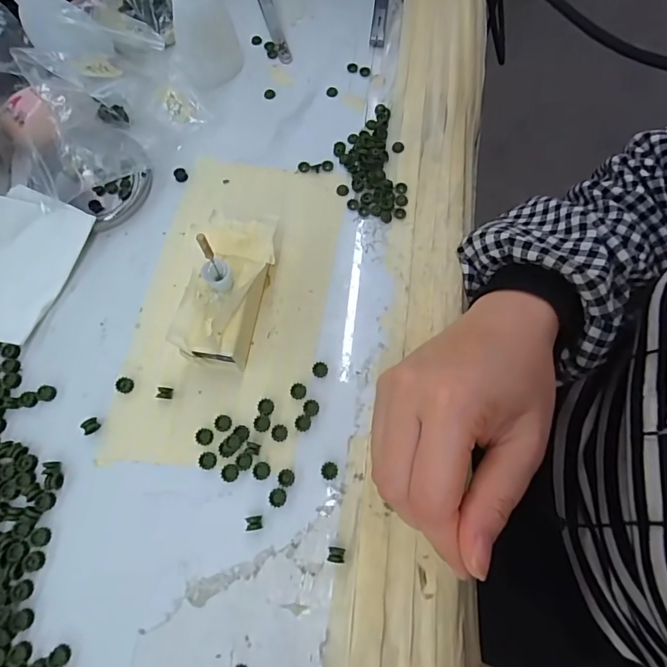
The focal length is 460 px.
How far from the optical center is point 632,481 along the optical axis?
0.819 ft

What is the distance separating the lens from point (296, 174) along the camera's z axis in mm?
305

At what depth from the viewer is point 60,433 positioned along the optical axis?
26.0cm

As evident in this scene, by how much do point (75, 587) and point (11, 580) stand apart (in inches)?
1.18

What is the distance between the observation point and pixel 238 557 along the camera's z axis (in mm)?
245

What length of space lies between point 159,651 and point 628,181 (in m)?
0.386

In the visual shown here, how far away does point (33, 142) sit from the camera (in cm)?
29.1

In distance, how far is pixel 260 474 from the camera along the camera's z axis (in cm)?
25.1

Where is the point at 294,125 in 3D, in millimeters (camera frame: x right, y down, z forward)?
(-29, -154, 317)

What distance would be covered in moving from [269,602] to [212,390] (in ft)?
0.354

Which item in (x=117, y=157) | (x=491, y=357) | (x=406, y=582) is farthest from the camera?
(x=117, y=157)

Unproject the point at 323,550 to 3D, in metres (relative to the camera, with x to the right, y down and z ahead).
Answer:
(-0.005, 0.106, 0.245)

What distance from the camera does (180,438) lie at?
0.848 ft

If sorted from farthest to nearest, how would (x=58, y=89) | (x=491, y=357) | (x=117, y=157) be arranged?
(x=117, y=157) > (x=58, y=89) > (x=491, y=357)

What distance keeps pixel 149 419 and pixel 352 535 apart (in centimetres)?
12.5

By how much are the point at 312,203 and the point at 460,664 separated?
0.258 meters

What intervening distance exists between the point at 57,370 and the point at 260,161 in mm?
183

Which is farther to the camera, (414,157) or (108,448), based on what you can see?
(414,157)

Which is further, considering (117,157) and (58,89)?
(117,157)

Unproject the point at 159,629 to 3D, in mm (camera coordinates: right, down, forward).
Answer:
(-83, 138, 238)

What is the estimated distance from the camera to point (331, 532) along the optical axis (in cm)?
24.7

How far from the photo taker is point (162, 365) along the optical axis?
0.269m

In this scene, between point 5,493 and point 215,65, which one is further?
point 215,65
